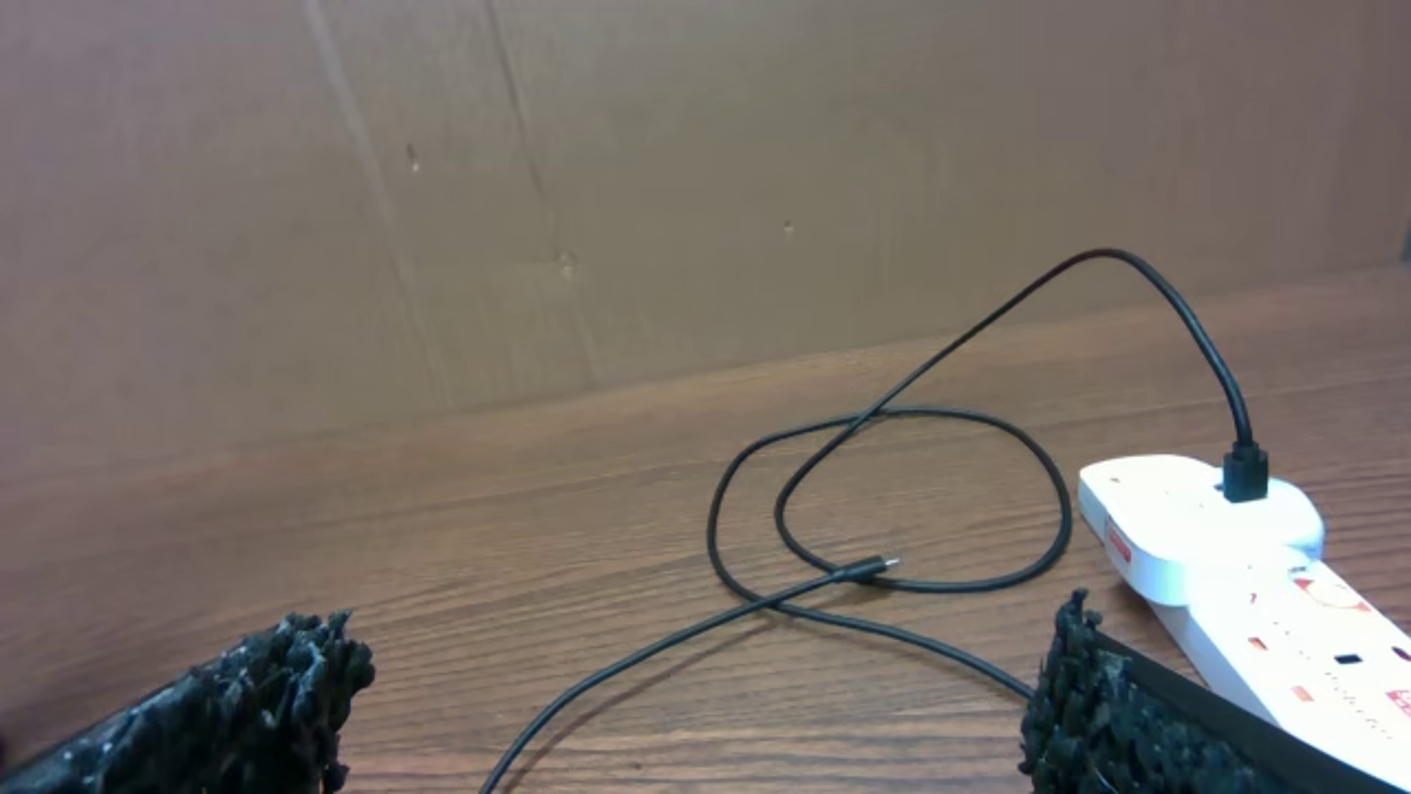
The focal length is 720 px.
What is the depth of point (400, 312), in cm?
64.6
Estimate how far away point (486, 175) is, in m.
0.589
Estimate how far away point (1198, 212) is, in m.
0.559
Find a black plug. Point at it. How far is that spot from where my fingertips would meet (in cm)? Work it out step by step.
Where the fingertips would meet: pixel (697, 656), depth ≈ 9.5 cm
Black plug: pixel (1246, 459), depth ≈ 27.2 cm
Forward = object depth − fingertip depth = 27.2 − 9.5 = 17.7 cm
Right of the fingertips ≈ 21.1 cm
Down from the fingertips ≈ -1.0 cm
Distance = √(forward² + right² + down²) = √(17.7² + 21.1² + (-1.0)²) = 27.6 cm
